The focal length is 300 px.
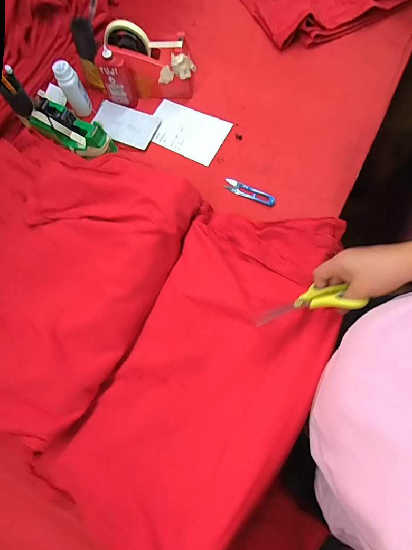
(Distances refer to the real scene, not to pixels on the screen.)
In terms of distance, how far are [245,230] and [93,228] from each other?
26.3 cm

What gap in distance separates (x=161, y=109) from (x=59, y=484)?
0.70m

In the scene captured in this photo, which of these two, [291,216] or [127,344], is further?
[291,216]

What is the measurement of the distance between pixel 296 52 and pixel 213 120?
9.85 inches

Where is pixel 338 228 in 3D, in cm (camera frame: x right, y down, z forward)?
(24.6, -8.5, 56.5)

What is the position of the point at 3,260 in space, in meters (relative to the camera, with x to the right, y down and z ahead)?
(-0.340, -0.024, 0.516)

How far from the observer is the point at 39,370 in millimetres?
447

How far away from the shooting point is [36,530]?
0.45 meters

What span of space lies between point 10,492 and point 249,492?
1.255ft

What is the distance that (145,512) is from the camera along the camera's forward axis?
0.40 meters

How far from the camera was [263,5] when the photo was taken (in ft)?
2.35

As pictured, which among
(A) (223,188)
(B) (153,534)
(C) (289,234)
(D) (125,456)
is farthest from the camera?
(A) (223,188)

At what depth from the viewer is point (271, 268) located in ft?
1.75

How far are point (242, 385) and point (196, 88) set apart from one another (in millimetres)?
609

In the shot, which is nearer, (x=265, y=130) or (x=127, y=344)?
(x=127, y=344)

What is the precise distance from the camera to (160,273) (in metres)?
0.50

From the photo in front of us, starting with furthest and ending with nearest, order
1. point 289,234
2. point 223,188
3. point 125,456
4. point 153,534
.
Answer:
point 223,188 > point 289,234 > point 125,456 > point 153,534

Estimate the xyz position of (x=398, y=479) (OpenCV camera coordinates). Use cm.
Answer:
(13.7, 14.6, 21.2)

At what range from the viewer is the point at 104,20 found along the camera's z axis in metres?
0.71

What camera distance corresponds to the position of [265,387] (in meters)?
0.44

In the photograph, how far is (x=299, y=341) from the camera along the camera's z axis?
0.46 m

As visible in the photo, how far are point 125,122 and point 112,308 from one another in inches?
16.10

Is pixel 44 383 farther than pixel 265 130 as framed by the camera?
No
